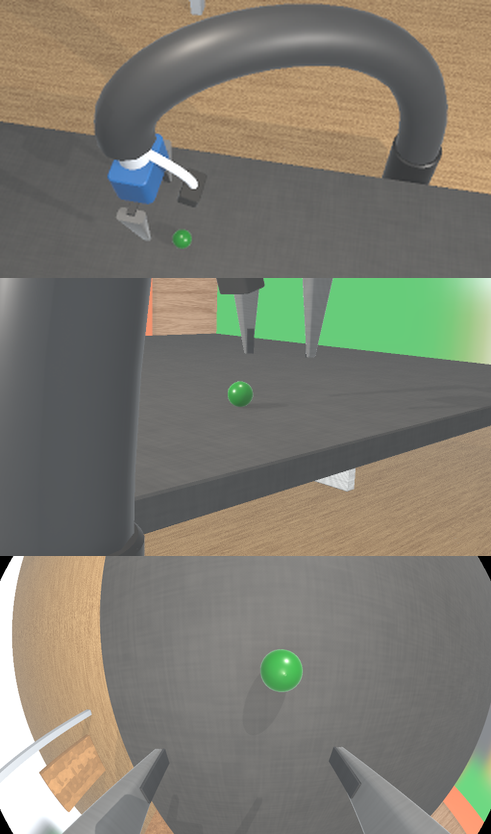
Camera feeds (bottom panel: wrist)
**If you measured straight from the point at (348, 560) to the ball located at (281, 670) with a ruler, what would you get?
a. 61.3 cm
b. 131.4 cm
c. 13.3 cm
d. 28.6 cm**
c. 13.3 cm

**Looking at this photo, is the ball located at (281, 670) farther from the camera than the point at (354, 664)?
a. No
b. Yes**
a. No

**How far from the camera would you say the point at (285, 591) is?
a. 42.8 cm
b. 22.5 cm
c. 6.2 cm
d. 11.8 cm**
d. 11.8 cm

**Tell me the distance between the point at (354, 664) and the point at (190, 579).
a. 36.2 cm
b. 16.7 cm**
b. 16.7 cm

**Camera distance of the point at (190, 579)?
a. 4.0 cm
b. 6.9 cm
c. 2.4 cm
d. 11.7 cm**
d. 11.7 cm

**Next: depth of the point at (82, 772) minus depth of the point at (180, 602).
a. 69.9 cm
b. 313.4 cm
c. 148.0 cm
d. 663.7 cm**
a. 69.9 cm

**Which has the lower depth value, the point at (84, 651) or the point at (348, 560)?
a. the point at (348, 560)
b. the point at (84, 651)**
a. the point at (348, 560)

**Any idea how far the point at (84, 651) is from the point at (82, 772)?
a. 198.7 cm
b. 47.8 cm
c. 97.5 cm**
c. 97.5 cm

